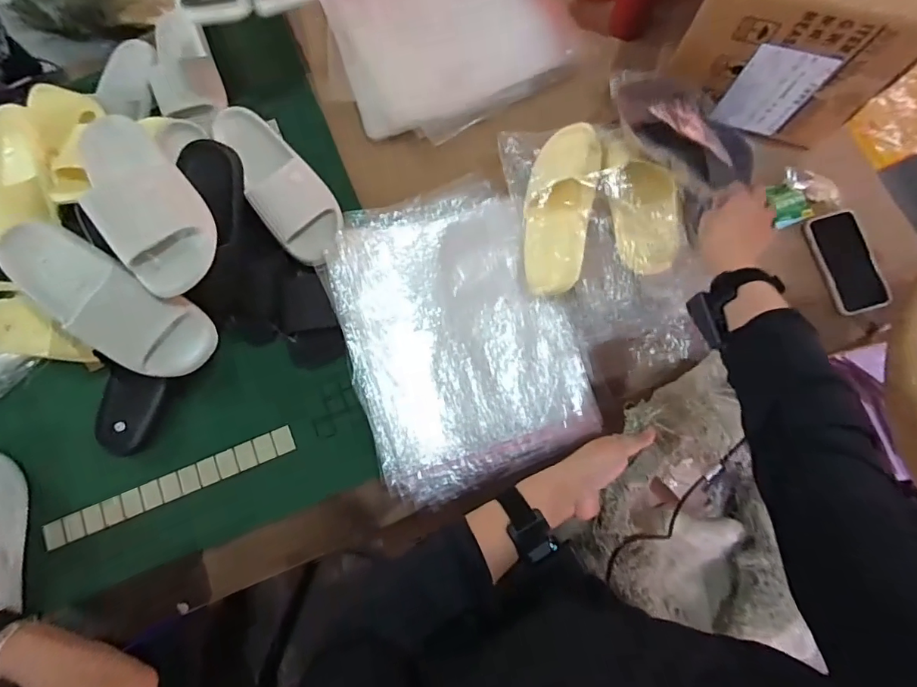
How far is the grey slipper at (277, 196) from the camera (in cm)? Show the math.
Edge pixels: (219, 111), (331, 247)
Physical span across the view ≈ 26.0 cm
Apparent span = √((331 − 219)² + (247 − 111)²) = 176 px
Focal length ≈ 470 px
Depth = focal length × physical span ÷ apparent span = 470 × 26.0 ÷ 176 = 69.4 cm
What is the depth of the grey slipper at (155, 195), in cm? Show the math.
Edge pixels: (82, 132), (201, 279)
Physical span across the view ≈ 23.6 cm
Apparent span = √((201 − 82)² + (279 − 132)²) = 189 px
Depth = focal length × physical span ÷ apparent span = 470 × 23.6 ÷ 189 = 58.7 cm
